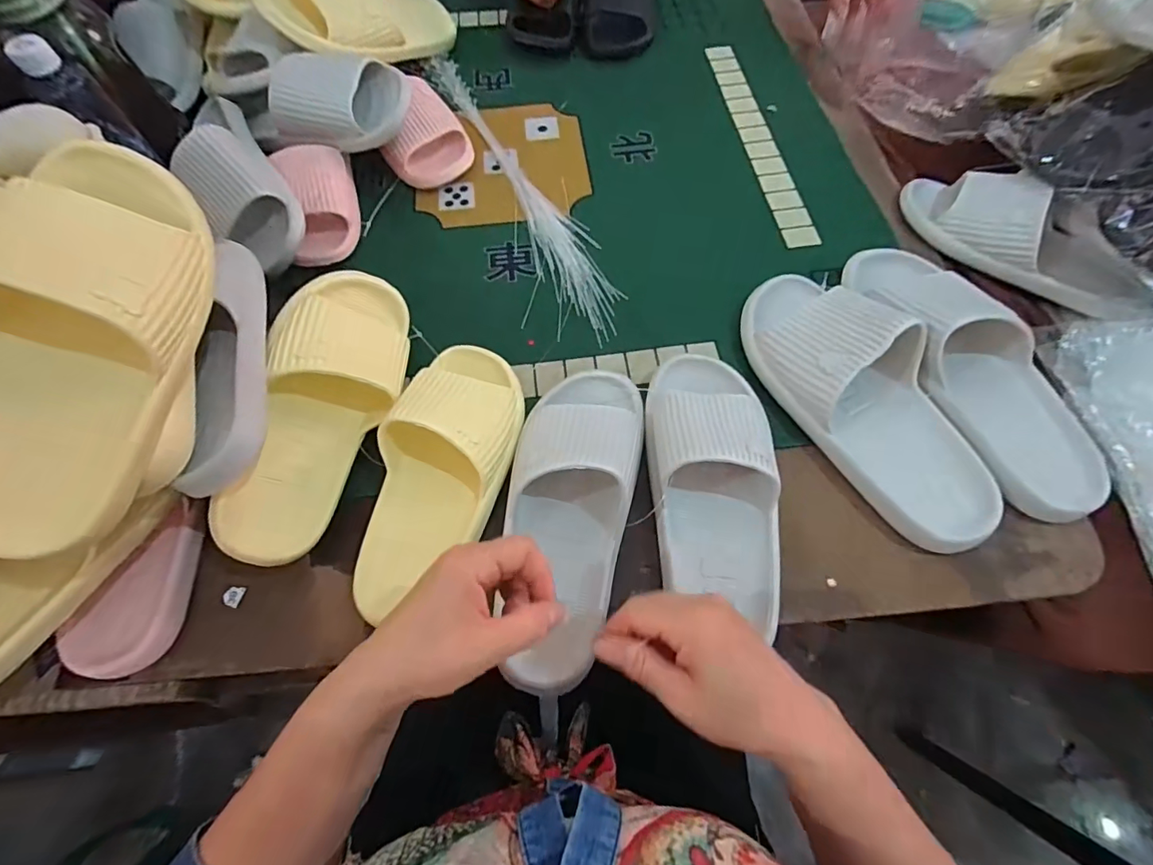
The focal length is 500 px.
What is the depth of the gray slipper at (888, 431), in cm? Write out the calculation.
Edges: (771, 278), (995, 530)
Actual span across the view ≈ 28.8 cm
Apparent span = √((995 − 771)² + (530 − 278)²) = 337 px
Distance from the camera = focal length × actual span / apparent span = 500 × 28.8 / 337 = 42.7 cm
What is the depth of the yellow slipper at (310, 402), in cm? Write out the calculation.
Edges: (368, 273), (267, 568)
Actual span across the view ≈ 26.2 cm
Apparent span = √((368 − 267)² + (568 − 273)²) = 312 px
Distance from the camera = focal length × actual span / apparent span = 500 × 26.2 / 312 = 42.0 cm
